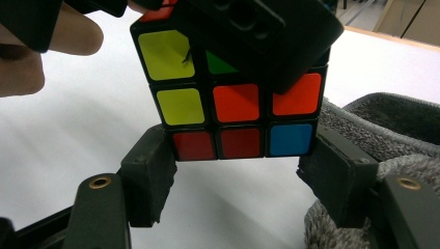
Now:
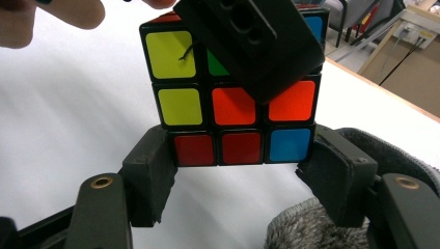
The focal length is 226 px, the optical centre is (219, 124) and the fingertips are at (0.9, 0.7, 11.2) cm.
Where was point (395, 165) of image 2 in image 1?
[437, 122]
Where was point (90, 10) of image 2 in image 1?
[88, 35]
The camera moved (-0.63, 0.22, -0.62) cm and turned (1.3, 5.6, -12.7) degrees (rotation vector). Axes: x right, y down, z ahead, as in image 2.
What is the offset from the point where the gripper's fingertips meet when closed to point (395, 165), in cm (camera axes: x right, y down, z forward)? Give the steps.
Same point in image 1: (437, 122)
Lens distortion: small
Without the rotation = (437, 122) rotated by (-1.3, -5.6, 12.7) degrees = (394, 169)
Parallax in y = 169 - 165 = 4 px, too small to triangulate
Depth by eye: about 14.7 cm
Right of the camera: about 11.6 cm
Down from the camera: about 2.7 cm
From the fingertips = (right, down, depth) - fingertips = (11.6, 2.7, 14.7) - (0.9, 0.7, 11.2) = (10.7, 2.0, 3.5) cm
Between the fingers? no
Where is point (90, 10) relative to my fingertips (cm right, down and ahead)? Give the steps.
Same point in image 1: (88, 35)
Lens distortion: small
Without the rotation = (88, 35) rotated by (-1.3, -5.6, 12.7) degrees = (82, 5)
Parallax in x = 82 - 90 = -8 px, too small to triangulate
Depth by eye: about 10.5 cm
Right of the camera = (x - centre x) * depth / focal length = (90 - 219) * 10.5 / 226 = -6.0 cm
Down from the camera = (y - centre y) * depth / focal length = (10 - 124) * 10.5 / 226 = -5.3 cm
From the fingertips = (right, down, depth) - fingertips = (-6.0, -5.3, 10.5) - (0.9, 0.7, 11.2) = (-6.9, -6.0, -0.7) cm
Between the fingers? no
